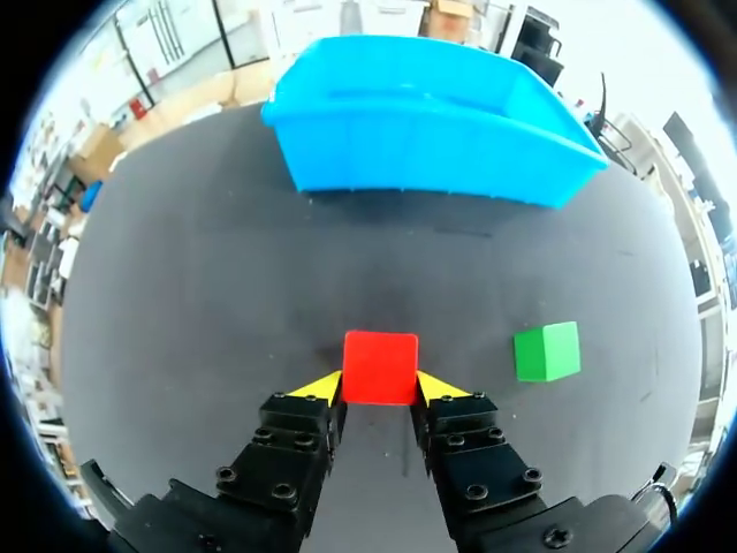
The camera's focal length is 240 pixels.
How much distance lies between the point at (x=235, y=161) and the red cube at (x=380, y=366), point to point? Tell me briefly. About 20.2 centimetres, straight-line.
Find a desk and give the pixel. (x=174, y=347)
I'd like the distance from the camera to the point at (x=399, y=415). Tell me briefly. About 11.6 centimetres from the camera.
